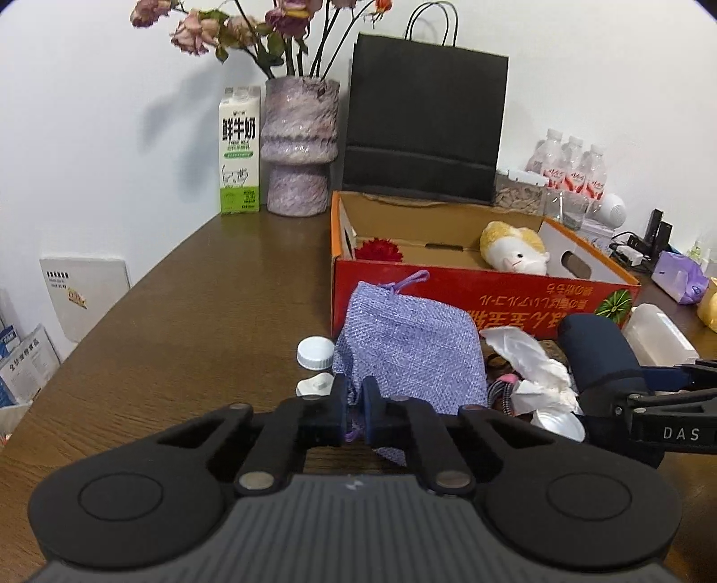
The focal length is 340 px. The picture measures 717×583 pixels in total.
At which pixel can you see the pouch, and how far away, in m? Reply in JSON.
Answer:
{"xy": [412, 350], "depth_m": 0.179}

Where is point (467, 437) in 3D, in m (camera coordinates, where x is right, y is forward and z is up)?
(0.031, 0.083, -0.038)

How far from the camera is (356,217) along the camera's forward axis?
451mm

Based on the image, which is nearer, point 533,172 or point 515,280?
point 515,280

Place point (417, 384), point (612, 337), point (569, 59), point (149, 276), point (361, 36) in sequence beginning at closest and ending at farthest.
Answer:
point (417, 384) → point (612, 337) → point (149, 276) → point (361, 36) → point (569, 59)

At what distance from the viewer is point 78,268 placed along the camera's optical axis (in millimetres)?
738

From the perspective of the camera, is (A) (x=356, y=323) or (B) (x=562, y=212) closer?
(A) (x=356, y=323)

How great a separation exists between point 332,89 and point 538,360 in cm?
49.9

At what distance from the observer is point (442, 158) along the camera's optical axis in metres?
0.506

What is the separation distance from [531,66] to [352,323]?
681 mm

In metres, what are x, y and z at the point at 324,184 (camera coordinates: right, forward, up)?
(-0.055, 0.568, 0.205)

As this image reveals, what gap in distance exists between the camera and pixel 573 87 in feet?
1.626

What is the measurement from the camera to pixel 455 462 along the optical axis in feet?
0.213

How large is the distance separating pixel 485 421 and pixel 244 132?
1.888ft

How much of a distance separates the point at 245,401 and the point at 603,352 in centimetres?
26.5

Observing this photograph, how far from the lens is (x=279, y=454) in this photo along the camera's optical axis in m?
0.069

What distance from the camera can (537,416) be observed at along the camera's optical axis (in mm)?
186

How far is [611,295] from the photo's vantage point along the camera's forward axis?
266mm
